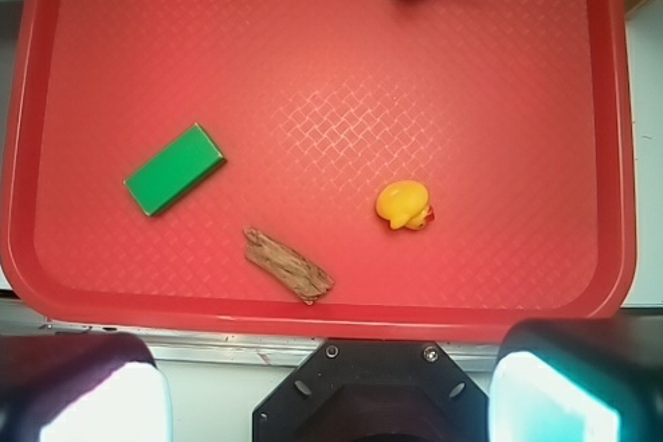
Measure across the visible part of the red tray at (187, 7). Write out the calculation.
Real size ≈ 44.1 cm
Edges: (13, 103), (628, 120)
Size in the image = √((628 − 13)² + (120 − 103)²) = 615 px
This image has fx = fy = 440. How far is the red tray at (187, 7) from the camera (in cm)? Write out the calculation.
Distance = focal length × real size / size in the image = 440 × 44.1 / 615 = 31.6 cm
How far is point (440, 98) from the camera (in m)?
0.32
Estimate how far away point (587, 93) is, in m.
0.32
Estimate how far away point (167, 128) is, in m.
0.32
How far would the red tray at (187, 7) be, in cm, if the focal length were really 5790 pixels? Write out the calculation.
Distance = focal length × real size / size in the image = 5790 × 44.1 / 615 = 415.2 cm
